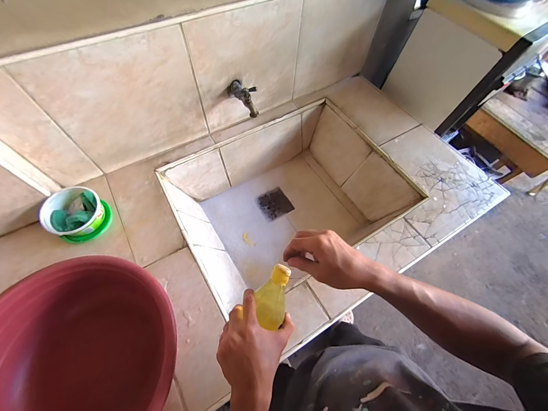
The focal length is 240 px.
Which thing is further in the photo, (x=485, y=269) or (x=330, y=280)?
(x=485, y=269)

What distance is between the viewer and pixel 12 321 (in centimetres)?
39.9

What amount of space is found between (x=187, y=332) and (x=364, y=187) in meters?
0.626

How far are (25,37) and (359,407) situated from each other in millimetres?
725

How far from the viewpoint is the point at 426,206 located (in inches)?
24.98

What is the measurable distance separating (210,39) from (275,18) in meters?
0.169

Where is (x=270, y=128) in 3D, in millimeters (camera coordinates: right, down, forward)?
(-12, -253, 790)

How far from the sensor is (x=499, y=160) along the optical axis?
1.833m

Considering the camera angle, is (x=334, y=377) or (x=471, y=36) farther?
(x=471, y=36)

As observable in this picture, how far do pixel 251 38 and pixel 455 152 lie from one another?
66.0cm

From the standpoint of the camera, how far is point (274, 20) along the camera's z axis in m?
0.580

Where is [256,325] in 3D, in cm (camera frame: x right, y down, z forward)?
(-2.4, 16.3, 33.0)

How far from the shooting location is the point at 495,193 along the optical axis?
66.5cm

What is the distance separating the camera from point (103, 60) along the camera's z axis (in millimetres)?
456

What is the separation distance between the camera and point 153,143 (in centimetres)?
67.6

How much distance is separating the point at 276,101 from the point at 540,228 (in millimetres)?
2243

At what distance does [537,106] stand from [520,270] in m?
1.028

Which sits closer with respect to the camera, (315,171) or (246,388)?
(246,388)

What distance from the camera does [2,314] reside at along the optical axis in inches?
15.35

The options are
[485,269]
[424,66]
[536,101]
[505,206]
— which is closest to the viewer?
[424,66]

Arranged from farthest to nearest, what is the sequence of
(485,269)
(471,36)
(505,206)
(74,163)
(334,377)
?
(505,206)
(485,269)
(471,36)
(74,163)
(334,377)

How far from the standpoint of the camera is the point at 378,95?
2.848 feet

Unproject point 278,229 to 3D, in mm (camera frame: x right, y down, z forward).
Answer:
(15, 76, 777)
